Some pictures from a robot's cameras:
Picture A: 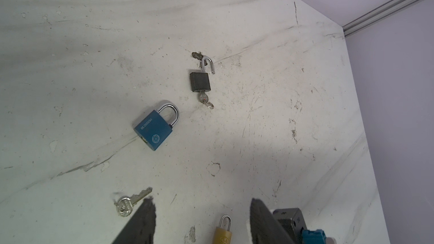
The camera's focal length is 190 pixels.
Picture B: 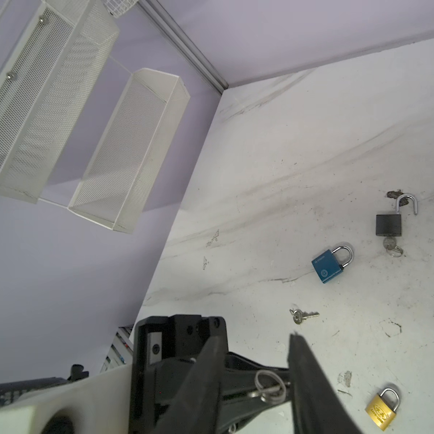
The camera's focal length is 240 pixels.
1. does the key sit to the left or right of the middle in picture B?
right
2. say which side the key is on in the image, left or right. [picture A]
left
